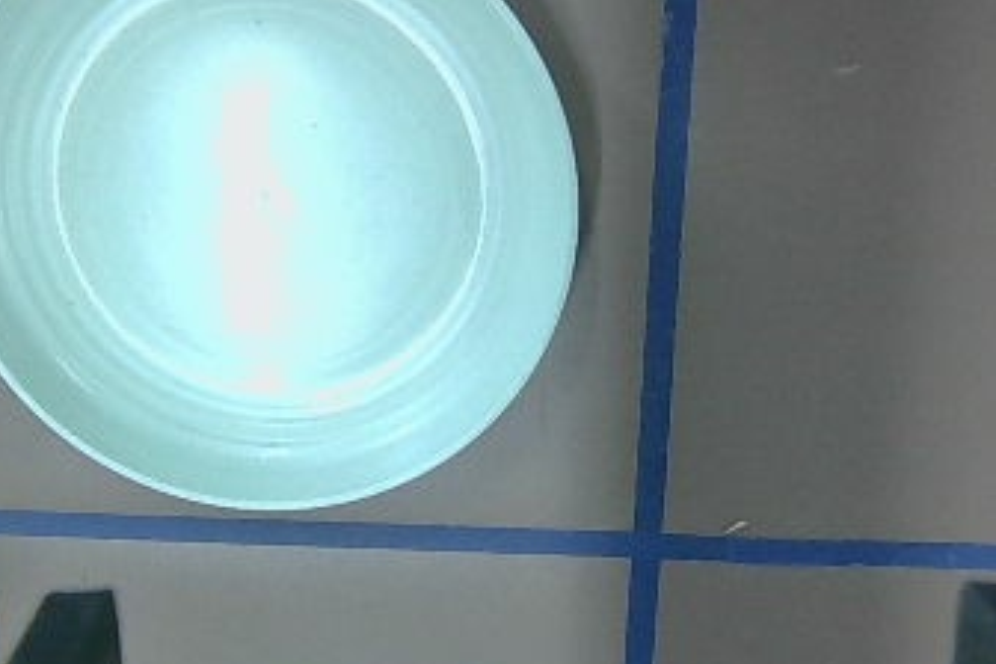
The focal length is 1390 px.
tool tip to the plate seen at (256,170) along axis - 28.4 cm
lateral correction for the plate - left
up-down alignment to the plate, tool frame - up by 1.4 cm
